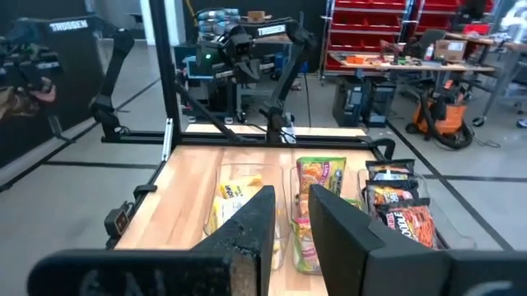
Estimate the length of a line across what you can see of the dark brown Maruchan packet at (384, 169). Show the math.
True span ≈ 12.0 cm
Opposite edges: (367, 169), (413, 169)
Span in the image = 413 − 367 = 46 px
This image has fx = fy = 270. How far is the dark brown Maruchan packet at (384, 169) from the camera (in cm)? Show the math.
Depth = focal length × true span ÷ span in the image = 270 × 12.0 ÷ 46 = 70.4 cm
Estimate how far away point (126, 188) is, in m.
2.055
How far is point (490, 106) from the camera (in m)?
3.251
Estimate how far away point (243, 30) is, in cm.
74.8
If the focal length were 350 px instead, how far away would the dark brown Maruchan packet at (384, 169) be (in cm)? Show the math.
Depth = focal length × true span ÷ span in the image = 350 × 12.0 ÷ 46 = 91.3 cm
